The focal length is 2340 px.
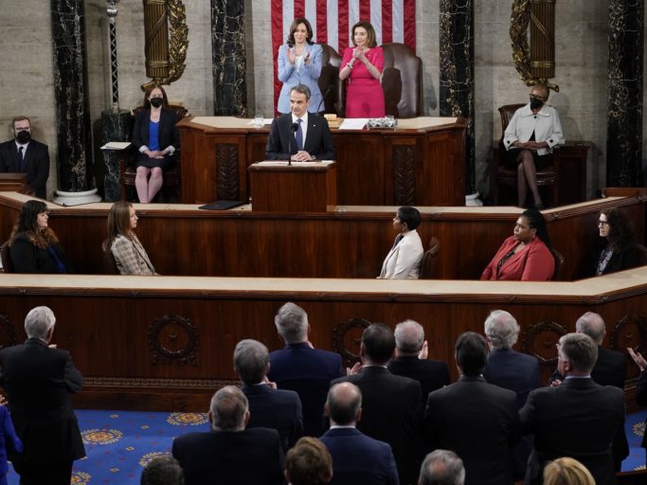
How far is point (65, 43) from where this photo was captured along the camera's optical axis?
27486mm

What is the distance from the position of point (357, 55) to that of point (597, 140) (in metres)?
4.83

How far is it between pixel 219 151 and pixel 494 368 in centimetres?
1091

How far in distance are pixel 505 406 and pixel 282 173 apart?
28.3 ft

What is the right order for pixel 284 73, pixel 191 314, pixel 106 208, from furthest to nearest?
pixel 284 73
pixel 106 208
pixel 191 314

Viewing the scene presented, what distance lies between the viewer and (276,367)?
1269 cm

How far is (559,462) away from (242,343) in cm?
318

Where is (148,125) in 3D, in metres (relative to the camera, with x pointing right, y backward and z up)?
(-1.94, -25.84, 1.29)

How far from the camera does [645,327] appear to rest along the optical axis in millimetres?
16467

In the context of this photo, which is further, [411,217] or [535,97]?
[535,97]

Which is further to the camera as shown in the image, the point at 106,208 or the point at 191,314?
the point at 106,208

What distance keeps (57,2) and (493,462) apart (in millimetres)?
17128

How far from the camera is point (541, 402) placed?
11242 millimetres

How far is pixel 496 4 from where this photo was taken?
27952 mm

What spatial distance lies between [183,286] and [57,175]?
11705 millimetres

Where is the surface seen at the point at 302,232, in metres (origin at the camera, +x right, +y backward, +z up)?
(-0.18, -19.70, 0.08)

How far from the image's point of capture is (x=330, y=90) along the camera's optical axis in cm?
2756

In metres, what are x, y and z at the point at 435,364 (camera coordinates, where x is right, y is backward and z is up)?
(0.59, -12.25, -0.64)

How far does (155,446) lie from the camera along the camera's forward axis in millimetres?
15516

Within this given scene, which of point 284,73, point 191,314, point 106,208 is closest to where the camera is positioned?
point 191,314

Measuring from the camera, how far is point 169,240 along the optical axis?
2025cm

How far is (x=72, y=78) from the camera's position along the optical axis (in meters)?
27.5

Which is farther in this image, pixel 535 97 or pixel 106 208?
pixel 535 97
